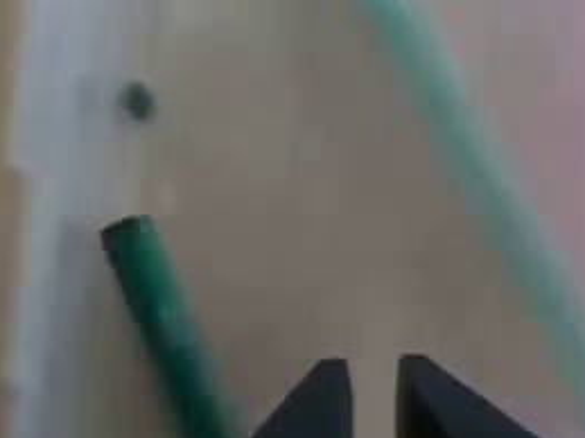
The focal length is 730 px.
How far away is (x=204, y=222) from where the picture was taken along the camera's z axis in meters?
0.124

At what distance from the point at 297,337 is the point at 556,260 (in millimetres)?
55

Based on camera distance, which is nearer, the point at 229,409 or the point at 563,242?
the point at 229,409

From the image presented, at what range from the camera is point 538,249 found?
142 mm

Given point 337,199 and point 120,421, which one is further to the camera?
point 337,199

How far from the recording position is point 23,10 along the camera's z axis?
4.89 inches

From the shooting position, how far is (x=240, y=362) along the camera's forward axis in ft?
0.394

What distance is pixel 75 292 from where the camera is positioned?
0.115 meters

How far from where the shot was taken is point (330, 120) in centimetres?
13.6

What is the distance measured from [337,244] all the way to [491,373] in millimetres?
37

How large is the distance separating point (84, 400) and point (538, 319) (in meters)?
0.084

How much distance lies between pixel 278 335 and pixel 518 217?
0.176 feet

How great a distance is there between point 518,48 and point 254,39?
0.183 ft

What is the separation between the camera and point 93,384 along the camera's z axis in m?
0.112

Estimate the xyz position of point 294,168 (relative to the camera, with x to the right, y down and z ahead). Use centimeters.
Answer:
(0.0, -0.9, 13.2)

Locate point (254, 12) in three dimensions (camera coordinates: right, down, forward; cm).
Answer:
(-0.7, -3.8, 13.7)

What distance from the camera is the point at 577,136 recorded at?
15.0 cm

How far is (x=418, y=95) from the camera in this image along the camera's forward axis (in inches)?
5.62

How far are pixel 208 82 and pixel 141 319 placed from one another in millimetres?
44

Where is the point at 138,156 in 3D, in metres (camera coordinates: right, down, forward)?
(-0.026, -0.010, 0.123)

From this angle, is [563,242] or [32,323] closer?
[32,323]
